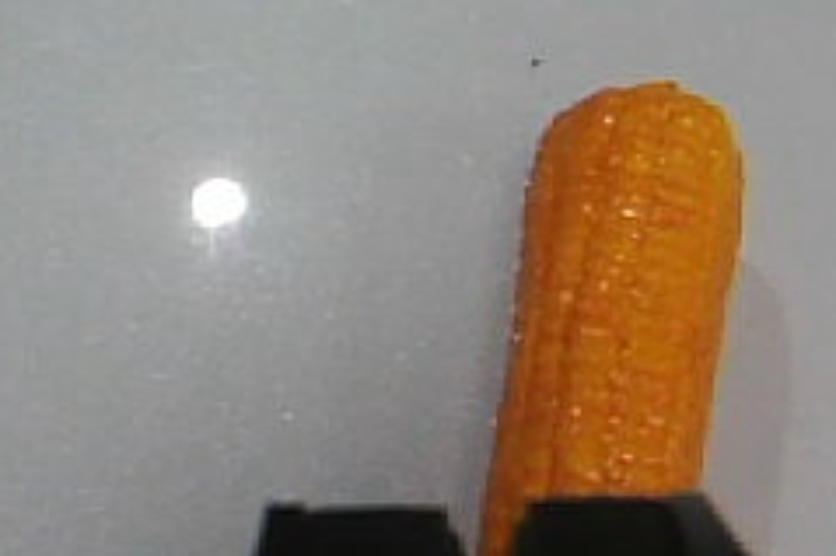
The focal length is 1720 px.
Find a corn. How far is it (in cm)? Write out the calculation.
Location: (631, 295)
Opposite edges: (510, 352), (715, 380)
Apparent size = sqrt((715 - 510)^2 + (380 - 352)^2) = 207 px
Actual size ≈ 3.9 cm
Depth = focal length * actual size / apparent size = 1720 * 3.9 / 207 = 32.4 cm
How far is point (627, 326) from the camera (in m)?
0.320
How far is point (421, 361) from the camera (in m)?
0.366
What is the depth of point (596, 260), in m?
0.327
